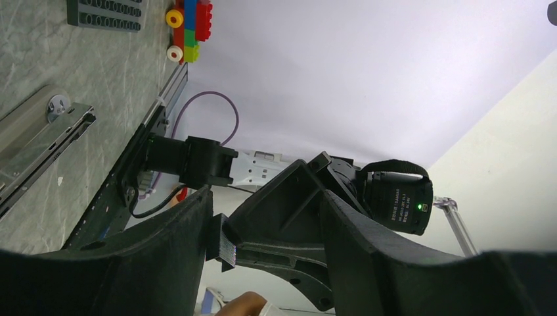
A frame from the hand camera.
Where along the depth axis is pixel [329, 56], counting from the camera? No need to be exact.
68 cm.
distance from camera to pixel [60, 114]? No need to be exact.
23 cm.
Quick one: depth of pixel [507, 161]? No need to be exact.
103 cm.
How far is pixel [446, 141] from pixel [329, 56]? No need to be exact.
51 cm.
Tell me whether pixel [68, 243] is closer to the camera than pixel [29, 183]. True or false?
False.
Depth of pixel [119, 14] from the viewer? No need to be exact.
31 cm.
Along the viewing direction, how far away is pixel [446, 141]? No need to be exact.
90 cm.
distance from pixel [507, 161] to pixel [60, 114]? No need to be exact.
130 cm.
